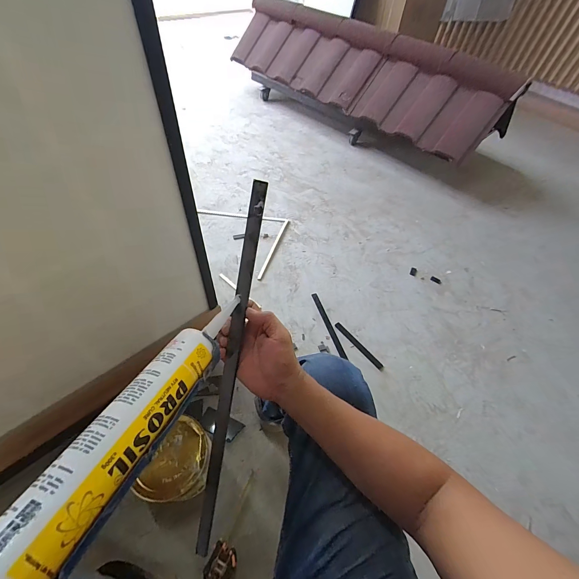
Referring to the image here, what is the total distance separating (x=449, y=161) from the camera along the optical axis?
1.416m

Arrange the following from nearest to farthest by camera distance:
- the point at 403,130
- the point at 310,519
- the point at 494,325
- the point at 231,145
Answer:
the point at 310,519
the point at 494,325
the point at 403,130
the point at 231,145

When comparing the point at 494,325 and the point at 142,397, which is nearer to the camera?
the point at 142,397

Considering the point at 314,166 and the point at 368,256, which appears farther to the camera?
the point at 314,166

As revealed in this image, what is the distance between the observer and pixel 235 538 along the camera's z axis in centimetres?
71.2

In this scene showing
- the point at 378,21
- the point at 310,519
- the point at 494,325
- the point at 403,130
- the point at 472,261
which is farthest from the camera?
the point at 378,21

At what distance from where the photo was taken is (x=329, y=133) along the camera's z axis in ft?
6.107

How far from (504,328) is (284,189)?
1161mm

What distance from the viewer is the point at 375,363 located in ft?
3.291

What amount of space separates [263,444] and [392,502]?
1.779ft

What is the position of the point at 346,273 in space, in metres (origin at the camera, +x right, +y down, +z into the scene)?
(0.238, -0.066, 1.243)

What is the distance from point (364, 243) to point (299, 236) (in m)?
0.293

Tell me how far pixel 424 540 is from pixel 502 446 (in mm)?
752

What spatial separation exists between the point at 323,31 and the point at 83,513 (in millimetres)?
2299

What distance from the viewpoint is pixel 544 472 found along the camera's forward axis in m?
0.843

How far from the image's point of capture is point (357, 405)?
0.435 meters

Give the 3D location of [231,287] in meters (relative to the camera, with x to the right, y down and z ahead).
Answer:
(-0.222, -0.009, 1.133)

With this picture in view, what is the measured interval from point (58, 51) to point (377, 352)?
3.339 feet

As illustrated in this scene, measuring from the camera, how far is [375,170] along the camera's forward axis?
1.704 m

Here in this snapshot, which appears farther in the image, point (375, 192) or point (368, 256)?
point (375, 192)

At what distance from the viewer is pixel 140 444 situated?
0.750 ft

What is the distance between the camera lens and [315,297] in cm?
114.6

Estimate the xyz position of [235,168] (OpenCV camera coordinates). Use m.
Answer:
(-0.297, -0.672, 1.653)
